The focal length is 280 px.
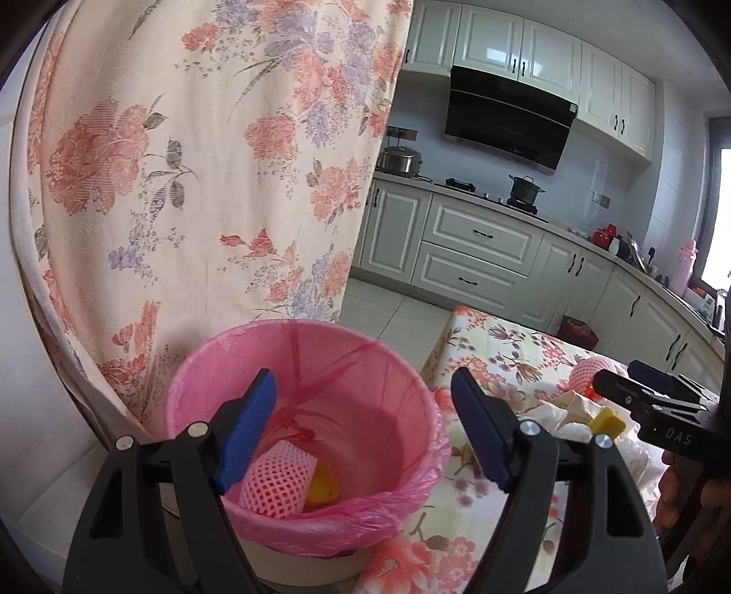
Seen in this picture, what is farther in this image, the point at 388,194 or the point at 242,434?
the point at 388,194

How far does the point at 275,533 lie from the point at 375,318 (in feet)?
5.102

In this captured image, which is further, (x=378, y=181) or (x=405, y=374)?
(x=378, y=181)

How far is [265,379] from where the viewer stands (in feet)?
0.346

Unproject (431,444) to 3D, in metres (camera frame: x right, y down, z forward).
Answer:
(0.053, 0.113, 0.197)

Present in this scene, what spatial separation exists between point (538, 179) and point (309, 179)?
6.752ft

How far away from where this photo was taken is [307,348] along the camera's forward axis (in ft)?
1.097

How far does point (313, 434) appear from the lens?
0.372 metres

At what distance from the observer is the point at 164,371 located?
267 mm

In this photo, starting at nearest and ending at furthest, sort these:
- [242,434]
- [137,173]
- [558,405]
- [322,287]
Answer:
[242,434] < [137,173] < [558,405] < [322,287]

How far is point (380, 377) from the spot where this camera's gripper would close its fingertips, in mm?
188

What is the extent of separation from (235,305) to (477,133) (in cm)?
208.1

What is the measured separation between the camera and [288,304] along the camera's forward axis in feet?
1.621

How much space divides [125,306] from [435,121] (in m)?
2.352

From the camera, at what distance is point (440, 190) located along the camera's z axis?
5.250ft

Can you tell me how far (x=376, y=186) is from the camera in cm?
174.0

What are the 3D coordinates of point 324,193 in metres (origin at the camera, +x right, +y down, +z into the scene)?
(-0.075, -0.204, 0.508)

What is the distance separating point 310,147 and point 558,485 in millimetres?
610

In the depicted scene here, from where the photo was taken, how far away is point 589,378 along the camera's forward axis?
1.037ft

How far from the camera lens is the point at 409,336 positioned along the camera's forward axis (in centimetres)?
157.0

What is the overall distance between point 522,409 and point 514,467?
358 millimetres

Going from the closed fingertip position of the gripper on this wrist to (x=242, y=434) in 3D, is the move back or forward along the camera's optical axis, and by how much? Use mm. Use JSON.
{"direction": "back", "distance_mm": 51}

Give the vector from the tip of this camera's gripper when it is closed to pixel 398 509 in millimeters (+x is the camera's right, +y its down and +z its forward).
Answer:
(22, 97, 12)

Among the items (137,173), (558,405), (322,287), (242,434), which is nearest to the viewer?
(242,434)

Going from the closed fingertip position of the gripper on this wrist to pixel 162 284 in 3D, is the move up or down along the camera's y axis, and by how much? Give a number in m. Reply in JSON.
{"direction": "up", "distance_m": 0.053}

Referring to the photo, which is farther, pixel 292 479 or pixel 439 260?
pixel 439 260

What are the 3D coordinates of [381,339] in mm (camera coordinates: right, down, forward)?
(96, 208, 1498)
